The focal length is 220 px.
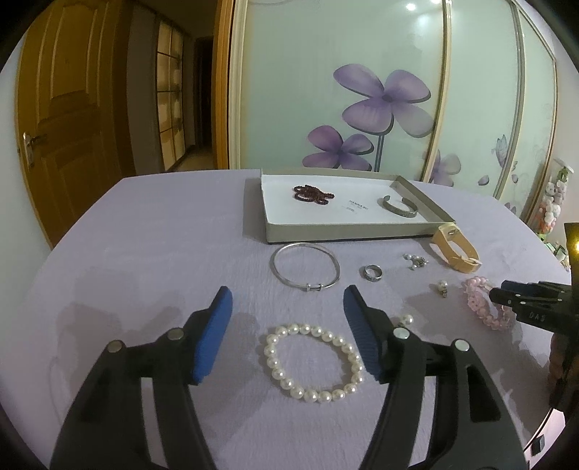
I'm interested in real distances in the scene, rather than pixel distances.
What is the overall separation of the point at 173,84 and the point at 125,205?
9.735ft

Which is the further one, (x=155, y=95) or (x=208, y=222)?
(x=155, y=95)

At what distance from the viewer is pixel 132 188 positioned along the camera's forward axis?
1.207 ft

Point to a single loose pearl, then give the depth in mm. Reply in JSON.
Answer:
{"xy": [407, 319], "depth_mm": 168}

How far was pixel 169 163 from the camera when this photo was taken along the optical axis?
245.9 cm

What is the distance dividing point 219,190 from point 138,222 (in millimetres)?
150

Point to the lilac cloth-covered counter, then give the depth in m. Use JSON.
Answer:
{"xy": [163, 253], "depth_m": 0.228}

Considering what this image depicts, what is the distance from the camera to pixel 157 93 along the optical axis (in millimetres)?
1782

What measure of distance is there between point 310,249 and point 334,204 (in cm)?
12.2

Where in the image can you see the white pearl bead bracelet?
(313, 362)

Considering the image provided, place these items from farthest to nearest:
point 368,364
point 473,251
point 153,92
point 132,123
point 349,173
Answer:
point 153,92, point 132,123, point 349,173, point 473,251, point 368,364

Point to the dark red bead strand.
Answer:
[312, 194]

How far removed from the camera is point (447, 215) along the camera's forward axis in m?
0.300

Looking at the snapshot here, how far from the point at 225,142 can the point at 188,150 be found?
3.072m

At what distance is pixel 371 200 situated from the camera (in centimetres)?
37.0

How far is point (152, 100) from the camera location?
5.579 ft

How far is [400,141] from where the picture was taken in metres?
0.762

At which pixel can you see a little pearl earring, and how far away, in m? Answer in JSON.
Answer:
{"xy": [442, 287], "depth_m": 0.201}

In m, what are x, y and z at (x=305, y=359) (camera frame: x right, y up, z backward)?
(0.013, -0.092, -0.147)

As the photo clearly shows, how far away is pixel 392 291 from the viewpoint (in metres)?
0.206

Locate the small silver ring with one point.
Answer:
(372, 272)

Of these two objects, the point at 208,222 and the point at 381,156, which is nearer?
the point at 208,222

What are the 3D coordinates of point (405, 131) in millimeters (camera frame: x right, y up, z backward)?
(471, 420, -735)
